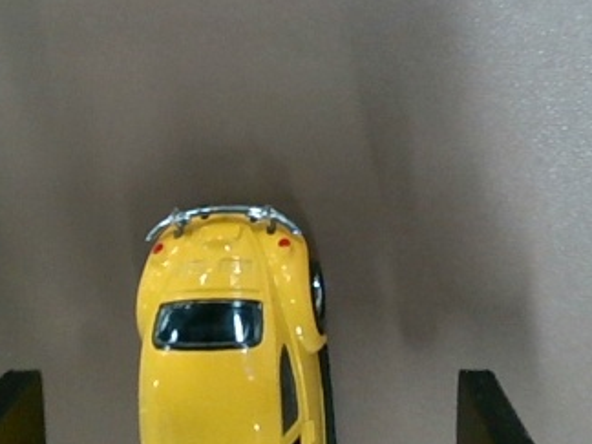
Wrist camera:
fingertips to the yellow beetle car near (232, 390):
0.7 centimetres
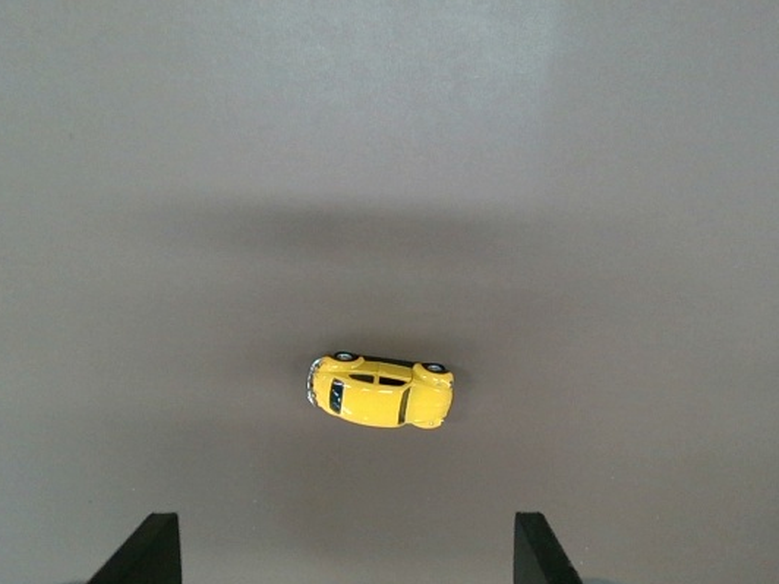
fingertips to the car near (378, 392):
24.2 centimetres
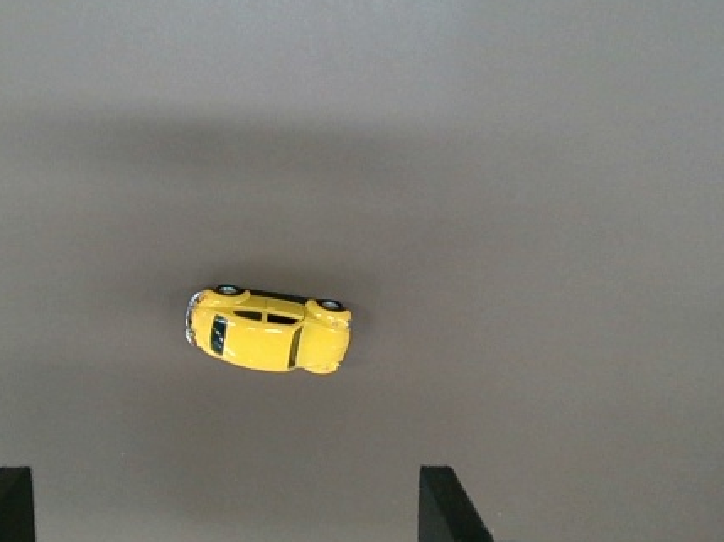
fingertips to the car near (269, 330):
24.8 centimetres
